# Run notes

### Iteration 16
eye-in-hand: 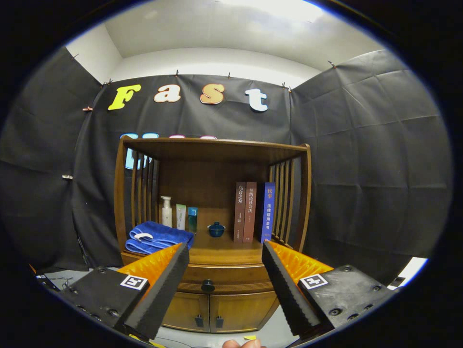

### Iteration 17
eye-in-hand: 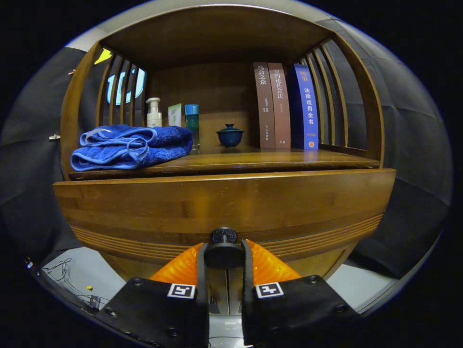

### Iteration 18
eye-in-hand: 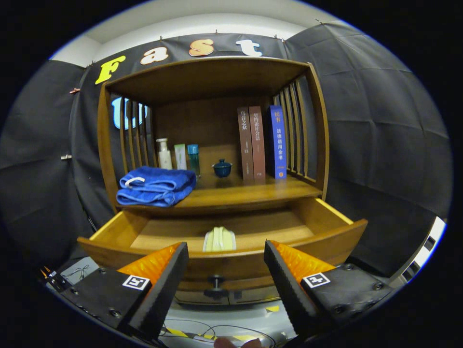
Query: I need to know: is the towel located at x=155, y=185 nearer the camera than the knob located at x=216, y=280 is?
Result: No
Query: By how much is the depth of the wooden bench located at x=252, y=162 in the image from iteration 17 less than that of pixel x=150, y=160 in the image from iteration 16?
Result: 446 mm
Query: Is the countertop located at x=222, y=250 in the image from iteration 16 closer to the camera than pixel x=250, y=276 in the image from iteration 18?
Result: No
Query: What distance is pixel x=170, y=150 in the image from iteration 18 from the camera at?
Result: 626 mm
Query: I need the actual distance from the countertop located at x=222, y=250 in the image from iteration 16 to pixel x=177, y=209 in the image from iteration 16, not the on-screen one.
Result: 271 mm
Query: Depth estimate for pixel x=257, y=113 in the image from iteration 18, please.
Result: 459 mm
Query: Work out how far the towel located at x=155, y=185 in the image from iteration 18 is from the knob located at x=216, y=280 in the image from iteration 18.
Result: 264 mm
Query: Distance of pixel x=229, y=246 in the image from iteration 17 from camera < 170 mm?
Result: Yes
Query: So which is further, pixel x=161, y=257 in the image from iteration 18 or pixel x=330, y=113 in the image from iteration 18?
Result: Pixel x=330, y=113 in the image from iteration 18
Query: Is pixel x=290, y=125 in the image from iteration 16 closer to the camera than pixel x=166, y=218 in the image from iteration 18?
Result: No
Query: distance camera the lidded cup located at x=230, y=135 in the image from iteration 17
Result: 376 mm
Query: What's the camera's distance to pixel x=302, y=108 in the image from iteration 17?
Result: 308 mm
